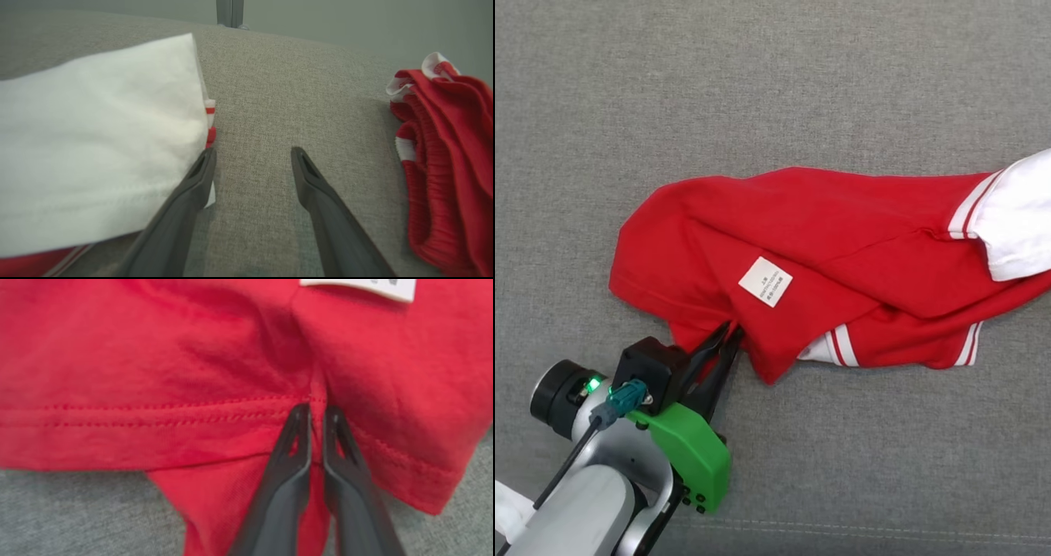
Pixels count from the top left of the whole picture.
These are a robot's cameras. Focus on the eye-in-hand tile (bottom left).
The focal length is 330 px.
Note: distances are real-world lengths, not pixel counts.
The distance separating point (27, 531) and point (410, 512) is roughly 12.0 cm.
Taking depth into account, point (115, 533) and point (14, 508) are 3.2 cm apart.
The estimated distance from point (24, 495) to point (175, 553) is 5.1 cm.
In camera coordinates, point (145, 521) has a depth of 10.9 cm.
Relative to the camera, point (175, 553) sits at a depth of 10.5 cm.
